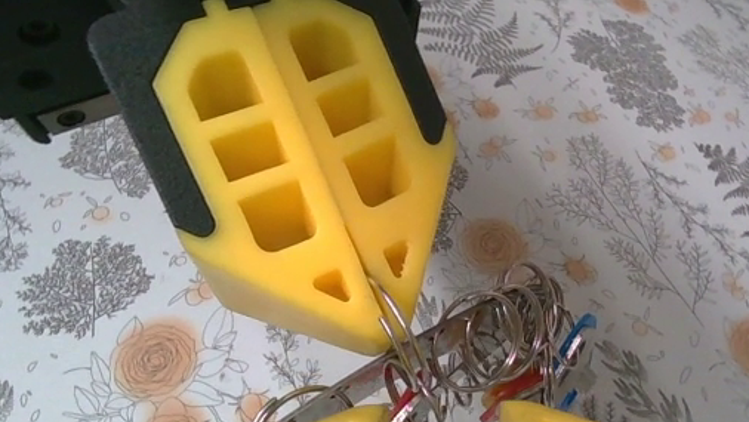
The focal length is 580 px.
gripper aperture needed for the printed rose at (154, 359)? In centimetres, please. Return JSON.
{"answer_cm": 3.9}

